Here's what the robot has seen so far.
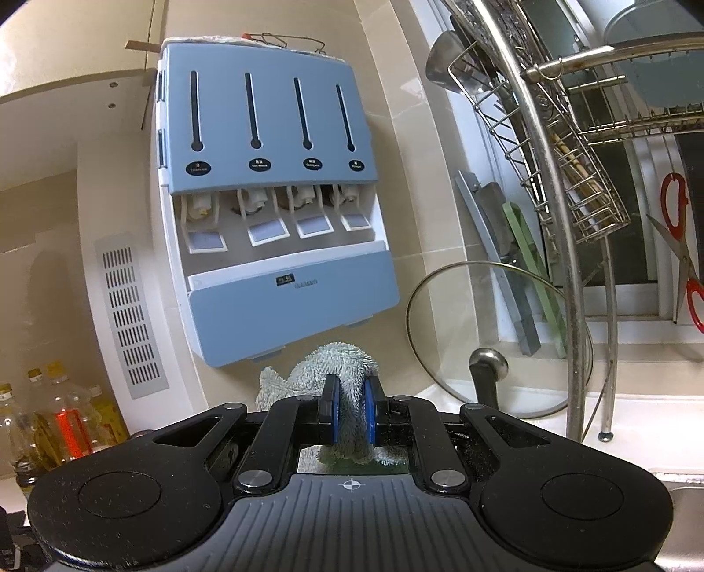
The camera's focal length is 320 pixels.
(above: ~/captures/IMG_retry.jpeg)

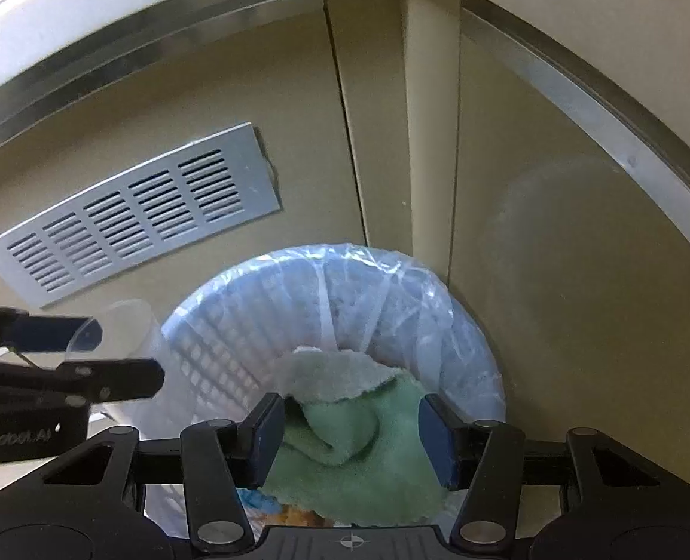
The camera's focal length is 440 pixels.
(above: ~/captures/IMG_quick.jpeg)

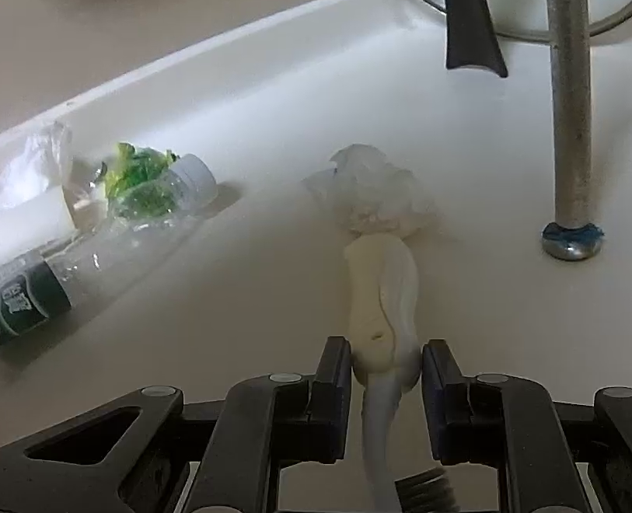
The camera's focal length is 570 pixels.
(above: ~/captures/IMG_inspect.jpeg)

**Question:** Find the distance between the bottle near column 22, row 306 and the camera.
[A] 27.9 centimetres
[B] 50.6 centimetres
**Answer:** [A] 27.9 centimetres

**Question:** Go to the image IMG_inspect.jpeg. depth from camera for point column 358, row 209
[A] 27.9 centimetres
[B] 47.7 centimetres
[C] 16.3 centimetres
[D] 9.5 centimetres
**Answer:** [A] 27.9 centimetres

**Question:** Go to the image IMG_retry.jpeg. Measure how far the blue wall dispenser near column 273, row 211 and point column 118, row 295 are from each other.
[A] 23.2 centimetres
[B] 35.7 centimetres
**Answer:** [B] 35.7 centimetres

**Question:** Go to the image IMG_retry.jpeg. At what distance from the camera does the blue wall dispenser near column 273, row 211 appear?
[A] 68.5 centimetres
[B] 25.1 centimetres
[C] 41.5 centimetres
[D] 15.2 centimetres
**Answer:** [C] 41.5 centimetres

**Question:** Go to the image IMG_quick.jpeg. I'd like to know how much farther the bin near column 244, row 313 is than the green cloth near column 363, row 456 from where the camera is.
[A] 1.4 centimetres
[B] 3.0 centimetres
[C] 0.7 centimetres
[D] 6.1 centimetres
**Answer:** [D] 6.1 centimetres

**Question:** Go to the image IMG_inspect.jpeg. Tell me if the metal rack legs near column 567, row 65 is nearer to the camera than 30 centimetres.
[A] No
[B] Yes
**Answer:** [B] Yes

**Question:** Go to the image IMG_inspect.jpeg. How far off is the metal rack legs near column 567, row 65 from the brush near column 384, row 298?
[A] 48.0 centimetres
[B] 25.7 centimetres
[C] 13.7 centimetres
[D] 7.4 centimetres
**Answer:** [C] 13.7 centimetres

